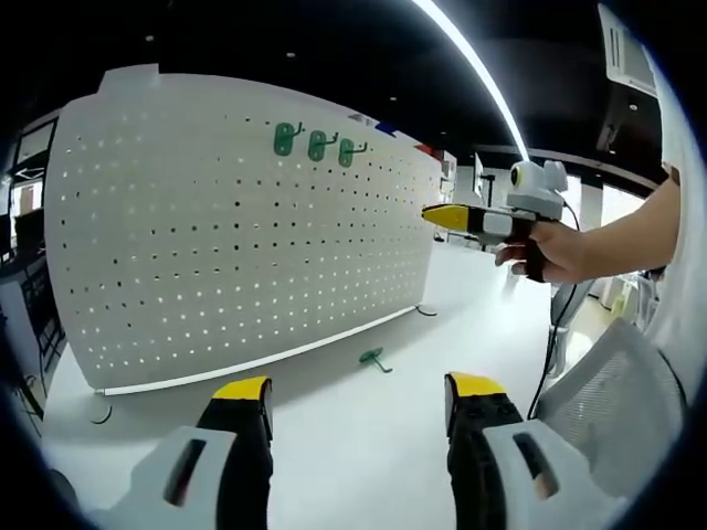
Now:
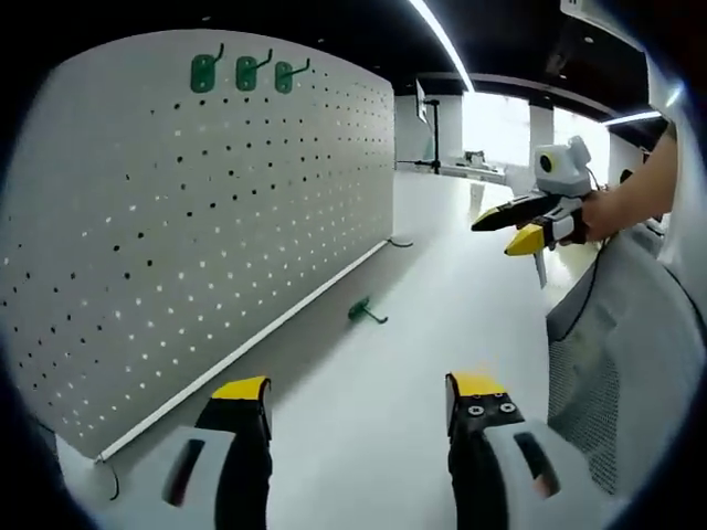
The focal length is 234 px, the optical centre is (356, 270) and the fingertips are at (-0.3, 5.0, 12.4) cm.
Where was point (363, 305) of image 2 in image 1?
[374, 355]
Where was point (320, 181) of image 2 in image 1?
[359, 245]
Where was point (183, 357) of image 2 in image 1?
[200, 351]
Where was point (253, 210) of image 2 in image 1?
[293, 257]
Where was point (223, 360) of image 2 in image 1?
[232, 367]
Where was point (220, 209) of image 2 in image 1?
[263, 250]
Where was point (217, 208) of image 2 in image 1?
[260, 249]
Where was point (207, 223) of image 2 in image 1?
[249, 258]
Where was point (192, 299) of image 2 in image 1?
[222, 312]
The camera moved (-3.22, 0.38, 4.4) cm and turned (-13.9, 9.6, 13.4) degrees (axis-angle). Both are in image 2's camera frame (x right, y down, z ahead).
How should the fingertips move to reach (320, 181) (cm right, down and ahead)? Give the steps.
In image 1: (359, 245)
Lens distortion: too large to triangulate
Depth by eye ≈ 30.6 cm
Right of the camera ≈ -4.9 cm
Down from the camera ≈ -12.3 cm
From the fingertips = (right, down, depth) - fingertips = (-4.9, -12.3, 30.6) - (-0.3, 5.0, 12.4) = (-4.6, -17.3, 18.2) cm
Between the fingers? no
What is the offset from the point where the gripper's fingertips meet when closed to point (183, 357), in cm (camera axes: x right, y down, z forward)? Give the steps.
In image 1: (200, 351)
Lens distortion: too large to triangulate
Depth by eye ≈ 18.6 cm
Right of the camera ≈ -18.3 cm
Down from the camera ≈ 9.2 cm
From the fingertips = (right, down, depth) - fingertips = (-18.3, 9.2, 18.6) - (-0.3, 5.0, 12.4) = (-18.0, 4.2, 6.2) cm
Between the fingers? no
